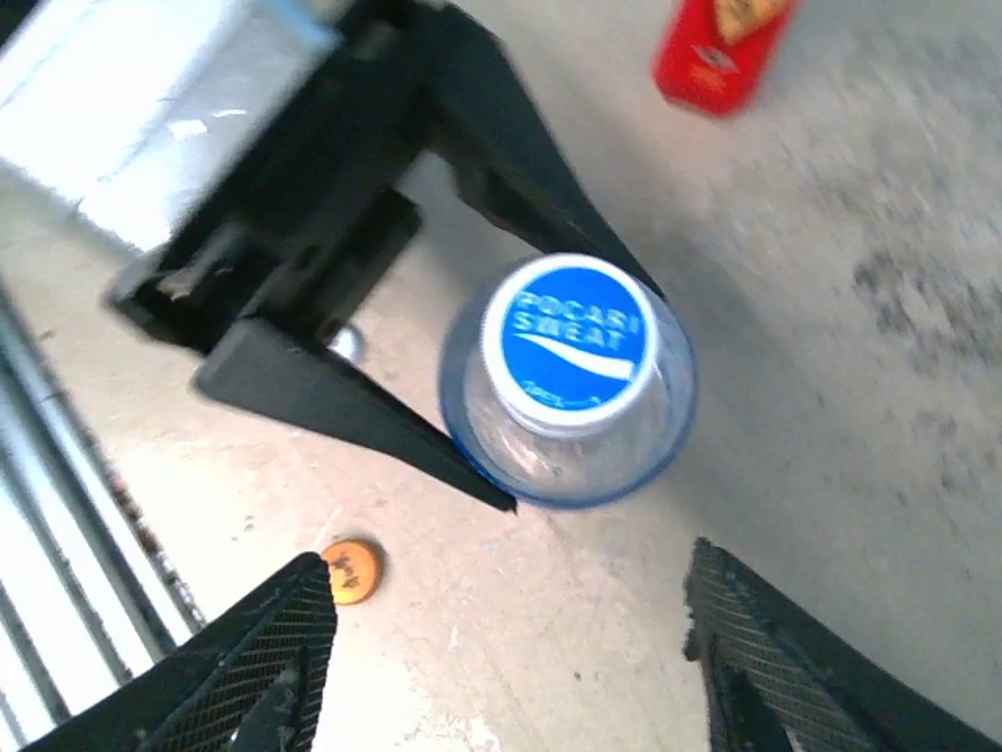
As for the red bottle at (722, 43) and the blue-topped white cap at (569, 336), the farther away is the red bottle.
The real width of the blue-topped white cap at (569, 336) is roughly three centimetres.
As the crow flies, the red bottle at (722, 43) to the blue-topped white cap at (569, 336) is twenty-nine centimetres.
